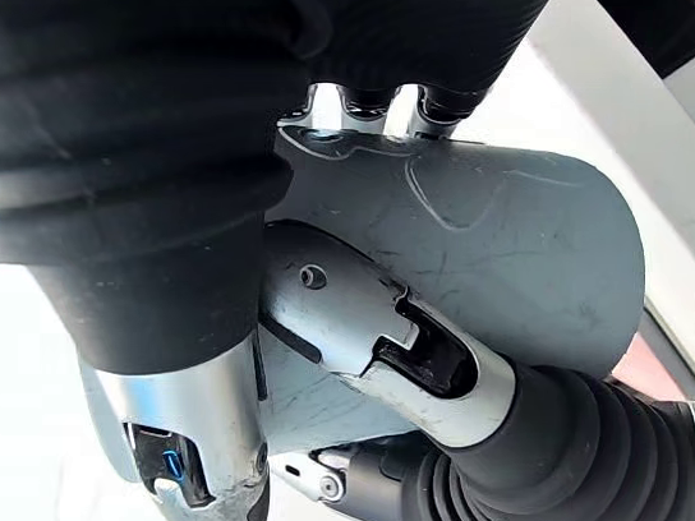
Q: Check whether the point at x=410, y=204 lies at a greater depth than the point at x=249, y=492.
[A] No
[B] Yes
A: [B]
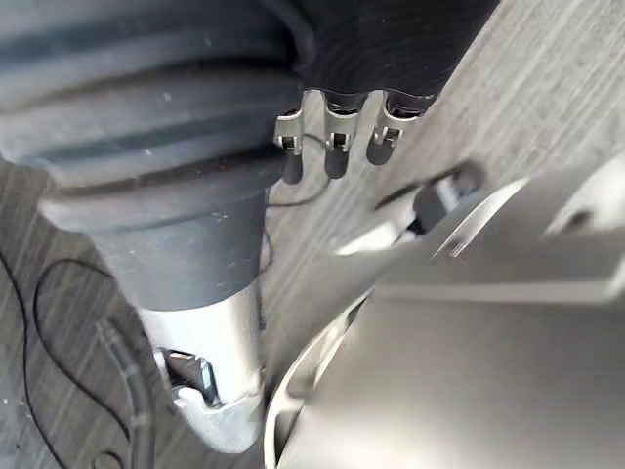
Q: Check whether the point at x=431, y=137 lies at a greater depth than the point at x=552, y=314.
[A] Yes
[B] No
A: [A]
